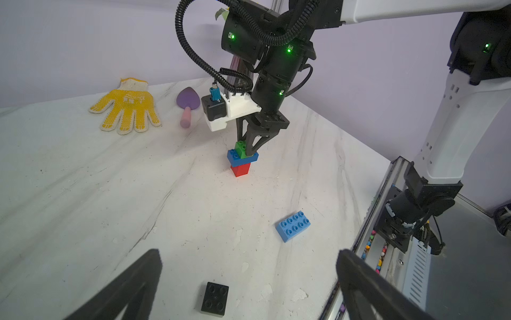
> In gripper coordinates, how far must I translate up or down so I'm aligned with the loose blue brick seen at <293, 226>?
Down 18.3 cm
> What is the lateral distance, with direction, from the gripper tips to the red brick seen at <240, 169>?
Left 2.7 cm
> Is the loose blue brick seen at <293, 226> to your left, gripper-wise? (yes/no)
No
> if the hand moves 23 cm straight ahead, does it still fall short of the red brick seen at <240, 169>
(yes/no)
Yes
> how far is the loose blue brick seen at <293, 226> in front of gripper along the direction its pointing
19.5 cm
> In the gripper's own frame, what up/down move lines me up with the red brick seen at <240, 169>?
Down 12.1 cm
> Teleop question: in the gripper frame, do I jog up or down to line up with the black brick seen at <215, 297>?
Down
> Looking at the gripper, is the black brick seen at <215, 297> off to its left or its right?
Left
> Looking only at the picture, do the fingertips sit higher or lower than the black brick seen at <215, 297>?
Higher
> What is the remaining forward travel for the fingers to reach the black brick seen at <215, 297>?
7.7 cm
